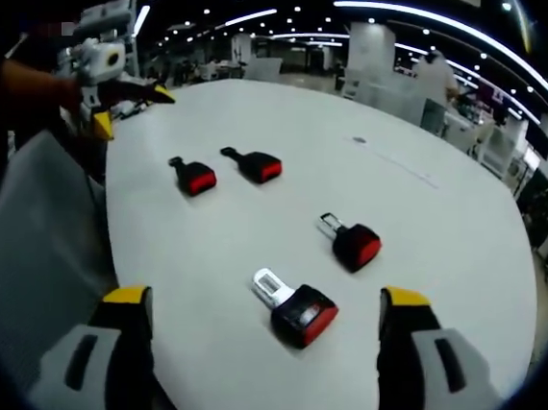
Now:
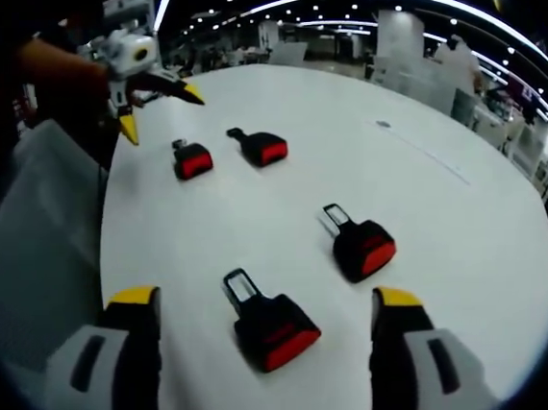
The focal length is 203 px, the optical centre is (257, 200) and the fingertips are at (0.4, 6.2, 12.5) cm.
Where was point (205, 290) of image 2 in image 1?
[228, 290]
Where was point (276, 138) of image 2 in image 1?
[271, 158]
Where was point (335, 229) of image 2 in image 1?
[331, 233]
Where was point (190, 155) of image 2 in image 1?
[195, 173]
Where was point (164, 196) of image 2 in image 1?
[174, 212]
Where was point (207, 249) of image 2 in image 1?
[225, 256]
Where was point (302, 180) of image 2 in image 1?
[297, 193]
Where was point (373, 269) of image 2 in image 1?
[365, 261]
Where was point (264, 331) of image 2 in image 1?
[296, 313]
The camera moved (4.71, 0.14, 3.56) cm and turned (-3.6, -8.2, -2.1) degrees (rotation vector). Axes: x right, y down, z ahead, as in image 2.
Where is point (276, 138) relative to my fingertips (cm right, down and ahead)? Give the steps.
Match in image 1: (271, 158)
Lens distortion: small
Without the rotation = (271, 158) rotated by (3.6, 8.2, 2.1) degrees = (303, 145)
Parallax in x = 303 - 276 = 27 px
Pixels from centre = 303 - 257 = 46 px
Depth = (focal length × move right - pixels from centre × move ahead) / parallax = (203 × 4.71 - 46 × 3.56) / 27 = (956.13 - 163.76) / 27 = 792.37 / 27 = 29.3 cm
Right of the camera ≈ 2.8 cm
Down from the camera ≈ -9.3 cm
From the fingertips = (right, down, depth) - fingertips = (2.8, -9.3, 29.3) - (0.4, 6.2, 12.5) = (2.4, -15.5, 16.8) cm
Would closing now pinch that exact spot? no
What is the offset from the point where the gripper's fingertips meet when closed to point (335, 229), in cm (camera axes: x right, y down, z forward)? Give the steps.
Match in image 1: (331, 233)
Lens distortion: small
Without the rotation = (331, 233) rotated by (3.6, 8.2, 2.1) degrees = (364, 225)
Parallax in x = 364 - 335 = 29 px
Pixels from centre = 364 - 257 = 107 px
Depth = (focal length × move right - pixels from centre × move ahead) / parallax = (203 × 4.71 - 107 × 3.56) / 29 = (956.13 - 380.92) / 29 = 575.21 / 29 = 19.8 cm
Right of the camera ≈ 8.0 cm
Down from the camera ≈ 3.0 cm
From the fingertips = (right, down, depth) - fingertips = (8.0, 3.0, 19.8) - (0.4, 6.2, 12.5) = (7.6, -3.2, 7.3) cm
Would closing now pinch that exact spot? no
